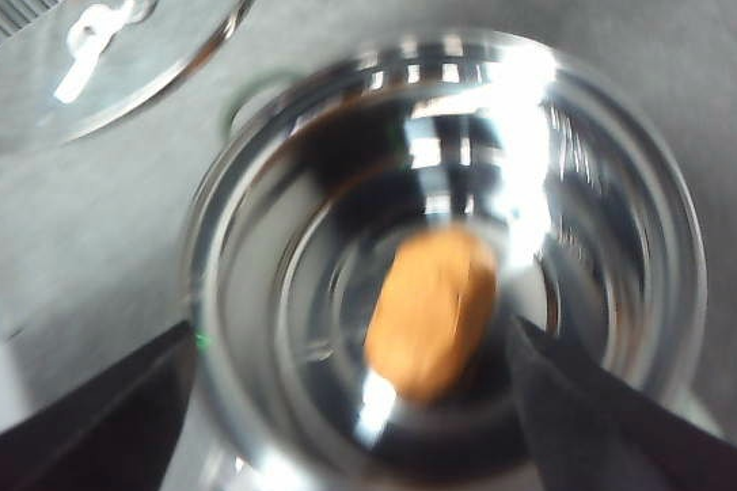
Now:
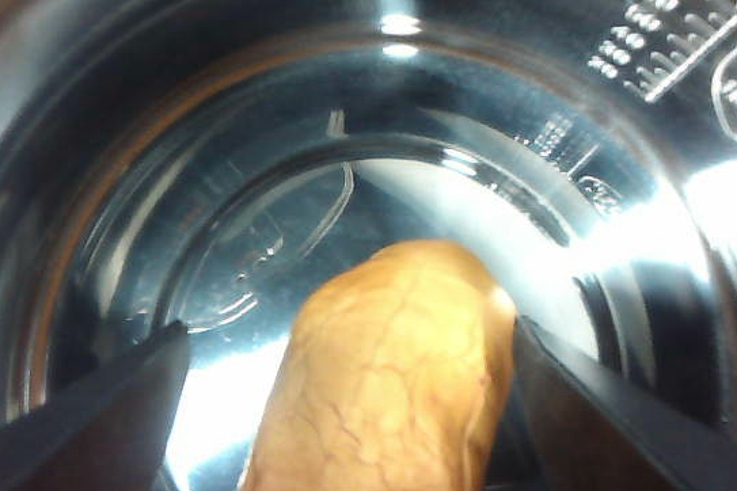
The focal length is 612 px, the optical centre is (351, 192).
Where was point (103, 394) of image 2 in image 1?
on the gripper
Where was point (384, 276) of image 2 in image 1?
[435, 235]
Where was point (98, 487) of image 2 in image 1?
on the gripper
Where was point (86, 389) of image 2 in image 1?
on the gripper
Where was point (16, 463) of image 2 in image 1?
on the gripper
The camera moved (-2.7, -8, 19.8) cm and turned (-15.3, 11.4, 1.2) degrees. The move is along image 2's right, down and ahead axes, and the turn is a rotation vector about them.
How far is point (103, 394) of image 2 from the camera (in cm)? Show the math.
Same point in image 1: it moves with the camera, so can't triangulate
Depth ~ 9.3 cm
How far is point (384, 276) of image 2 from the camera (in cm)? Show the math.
Same point in image 1: (435, 235)
Lens distortion: small
Without the rotation = (435, 235) rotated by (15.3, -11.4, -1.2) degrees = (311, 69)
Shift in y = 69 - 276 = -207 px
Pixels from centre = 69 - 192 = -123 px
Depth = (focal length * move down - pixels from centre * move ahead) / shift = (612 * (-8) - (-123) * 19.8) / (-207) = (-4896 - (-2435.4)) / (-207) = -2460.6 / (-207) = 11.9 cm
